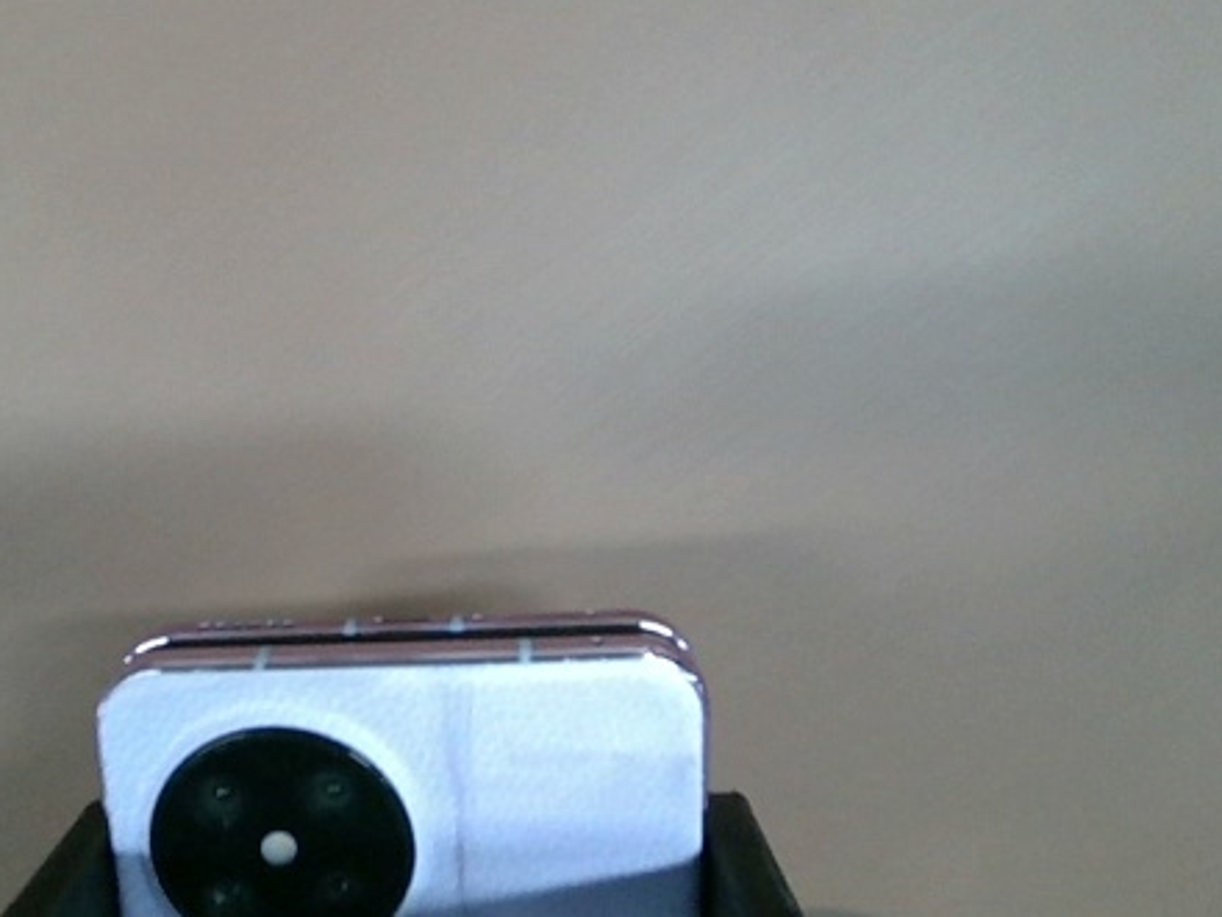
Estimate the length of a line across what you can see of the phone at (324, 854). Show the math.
Actual size ≈ 7.2 cm
Edges: (118, 854), (701, 854)
Size in the image = 701 - 118 = 583 px
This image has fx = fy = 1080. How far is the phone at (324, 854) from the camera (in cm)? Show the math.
Distance from the camera = focal length · actual size / size in the image = 1080 · 7.2 / 583 = 13.3 cm
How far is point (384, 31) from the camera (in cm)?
19.1
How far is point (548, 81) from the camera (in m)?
0.195
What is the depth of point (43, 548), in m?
0.187
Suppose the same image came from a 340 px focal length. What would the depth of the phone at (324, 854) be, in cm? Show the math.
Distance from the camera = focal length · actual size / size in the image = 340 · 7.2 / 583 = 4.2 cm
